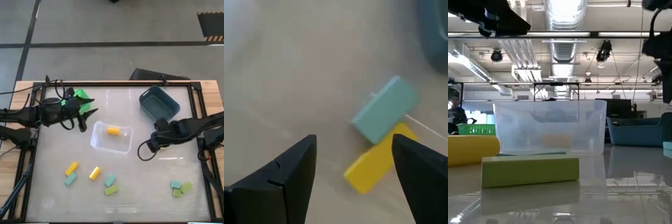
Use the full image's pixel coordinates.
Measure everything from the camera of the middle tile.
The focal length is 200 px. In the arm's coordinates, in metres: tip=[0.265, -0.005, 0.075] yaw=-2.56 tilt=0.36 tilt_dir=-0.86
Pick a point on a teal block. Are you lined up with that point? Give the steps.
Teal block: at (385, 118)
Where the gripper would land: (356, 131)
Error right in the picture ≈ 0.025 m
Error up in the picture ≈ 0.011 m
Picture right, in the arm's axes = (cos(yaw), sin(yaw)) = (cos(-2.56), sin(-2.56)) = (-0.836, -0.549)
Picture up, in the arm's axes = (-sin(yaw), cos(yaw)) = (0.549, -0.836)
Move = error right · picture right + error up · picture up = 0.025 · (-0.836, -0.549) + 0.011 · (0.549, -0.836) = (-0.015, -0.023) m
Target = tip + move = (0.265, -0.005) + (-0.015, -0.023) = (0.250, -0.028) m
Distance to move = √((-0.015)² + (-0.023)²) = 0.027 m
Lined up (within 0.02 m)? 0.027 ≥ 0.02, so no
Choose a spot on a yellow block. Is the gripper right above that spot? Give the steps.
Yellow block: at (375, 167)
Where the gripper would land: (356, 131)
Error right in the picture ≈ 0.016 m
Error up in the picture ≈ -0.030 m
Picture right, in the arm's axes = (cos(yaw), sin(yaw)) = (cos(-2.56), sin(-2.56)) = (-0.836, -0.549)
Picture up, in the arm's axes = (-sin(yaw), cos(yaw)) = (0.549, -0.836)
Move = error right · picture right + error up · picture up = 0.016 · (-0.836, -0.549) + (-0.030) · (0.549, -0.836) = (-0.030, 0.016) m
Target = tip + move = (0.265, -0.005) + (-0.030, 0.016) = (0.235, 0.011) m
Distance to move = √((-0.030)² + 0.016²) = 0.034 m
Lined up (within 0.02 m)? 0.034 ≥ 0.02, so no
